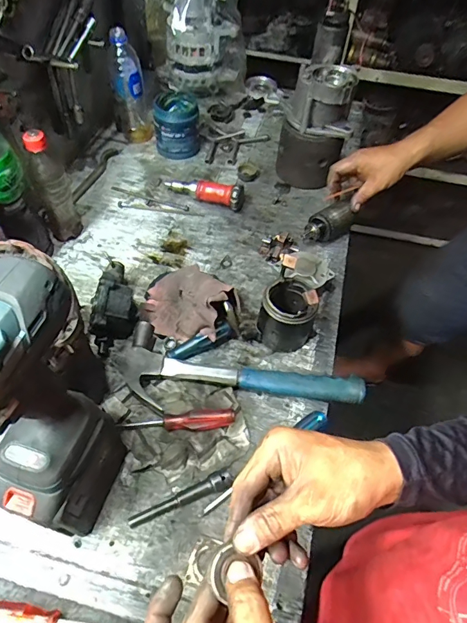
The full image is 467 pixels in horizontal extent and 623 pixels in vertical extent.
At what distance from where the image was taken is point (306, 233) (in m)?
0.760

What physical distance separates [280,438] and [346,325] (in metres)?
1.532

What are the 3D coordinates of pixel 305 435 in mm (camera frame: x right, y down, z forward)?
(56, 96, 325)

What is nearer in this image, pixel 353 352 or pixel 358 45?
pixel 358 45

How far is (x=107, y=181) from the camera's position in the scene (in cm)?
86.5

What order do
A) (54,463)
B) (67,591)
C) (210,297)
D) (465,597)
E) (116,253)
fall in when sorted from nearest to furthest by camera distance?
(465,597) → (54,463) → (67,591) → (210,297) → (116,253)

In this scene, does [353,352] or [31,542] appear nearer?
[31,542]

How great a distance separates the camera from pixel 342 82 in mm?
736

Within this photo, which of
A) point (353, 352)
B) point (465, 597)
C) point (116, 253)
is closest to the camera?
point (465, 597)

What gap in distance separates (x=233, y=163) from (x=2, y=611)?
820mm

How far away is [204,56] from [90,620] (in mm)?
1061

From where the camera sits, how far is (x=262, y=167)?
913 mm

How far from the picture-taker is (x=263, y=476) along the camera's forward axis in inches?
12.54

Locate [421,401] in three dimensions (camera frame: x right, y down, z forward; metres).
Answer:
(0.700, 0.334, 1.572)

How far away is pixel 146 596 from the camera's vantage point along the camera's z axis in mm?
457

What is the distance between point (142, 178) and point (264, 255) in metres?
0.322

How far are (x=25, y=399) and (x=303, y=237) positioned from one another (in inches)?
22.24

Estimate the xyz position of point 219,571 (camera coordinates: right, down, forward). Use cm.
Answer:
(-1.0, 18.4, 29.6)

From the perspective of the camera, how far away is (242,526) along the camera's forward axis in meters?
0.304

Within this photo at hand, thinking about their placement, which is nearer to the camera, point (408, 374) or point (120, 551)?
point (120, 551)

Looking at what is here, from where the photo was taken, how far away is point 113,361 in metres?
0.616

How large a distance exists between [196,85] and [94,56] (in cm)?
29.4

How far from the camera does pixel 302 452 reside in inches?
12.42
